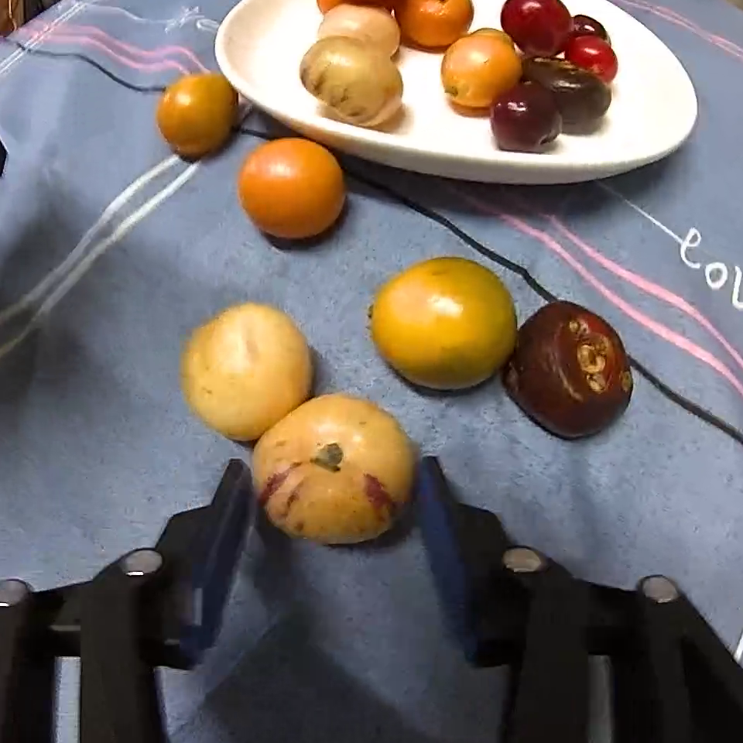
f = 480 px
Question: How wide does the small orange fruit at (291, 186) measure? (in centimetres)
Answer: Somewhere near 3.8 cm.

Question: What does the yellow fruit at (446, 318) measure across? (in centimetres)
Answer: Looks like 3.9 cm.

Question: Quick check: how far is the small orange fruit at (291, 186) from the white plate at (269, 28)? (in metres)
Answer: Looks like 0.156 m.

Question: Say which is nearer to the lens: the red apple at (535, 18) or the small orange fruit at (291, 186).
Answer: The small orange fruit, it seems.

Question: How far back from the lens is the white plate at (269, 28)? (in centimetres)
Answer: Looks like 23.1 cm.

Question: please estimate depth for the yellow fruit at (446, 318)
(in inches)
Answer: Somewhere near 4.8 in.

